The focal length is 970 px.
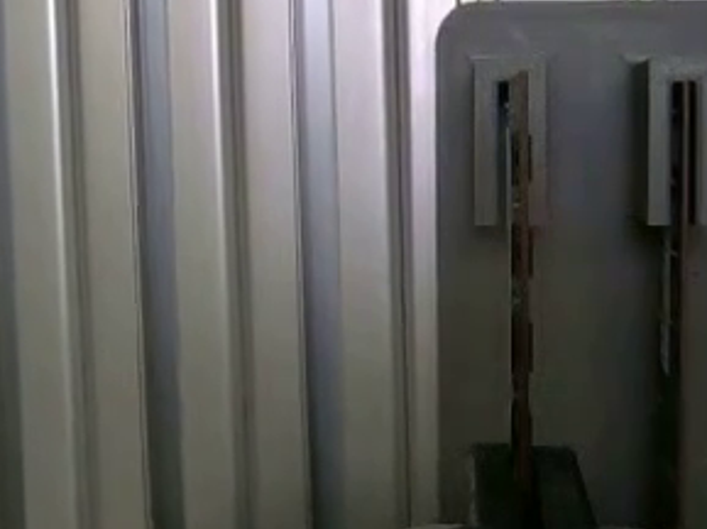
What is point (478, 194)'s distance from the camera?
0.213 meters

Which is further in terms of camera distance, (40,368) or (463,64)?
(40,368)

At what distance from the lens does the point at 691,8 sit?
0.208 m

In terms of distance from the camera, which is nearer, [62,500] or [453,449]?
[453,449]

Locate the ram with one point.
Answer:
(522, 268)

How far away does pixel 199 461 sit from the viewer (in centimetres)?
24.4

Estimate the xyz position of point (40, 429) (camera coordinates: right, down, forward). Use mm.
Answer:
(-76, 40, 248)

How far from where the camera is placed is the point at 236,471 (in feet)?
0.798

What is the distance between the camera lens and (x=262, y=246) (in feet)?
0.770

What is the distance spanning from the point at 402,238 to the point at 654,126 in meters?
0.066

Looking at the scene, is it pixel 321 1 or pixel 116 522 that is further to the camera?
pixel 116 522

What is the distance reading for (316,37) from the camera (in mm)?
226

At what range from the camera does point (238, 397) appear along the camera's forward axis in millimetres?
241

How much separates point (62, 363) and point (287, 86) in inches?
3.42

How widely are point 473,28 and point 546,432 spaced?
9.4 centimetres

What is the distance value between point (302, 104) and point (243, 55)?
0.018 meters

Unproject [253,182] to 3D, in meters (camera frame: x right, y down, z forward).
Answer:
(-0.024, -0.020, 0.233)

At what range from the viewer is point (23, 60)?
236 mm
